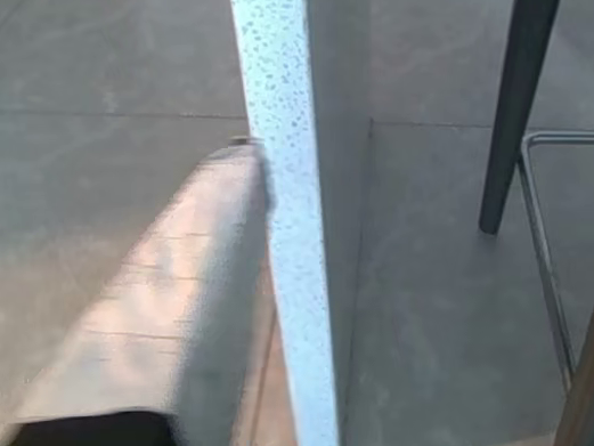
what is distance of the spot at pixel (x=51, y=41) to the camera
1413mm
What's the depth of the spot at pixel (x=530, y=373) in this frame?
848mm
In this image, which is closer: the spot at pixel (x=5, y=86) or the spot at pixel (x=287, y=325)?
The spot at pixel (x=287, y=325)
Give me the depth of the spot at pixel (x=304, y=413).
694mm
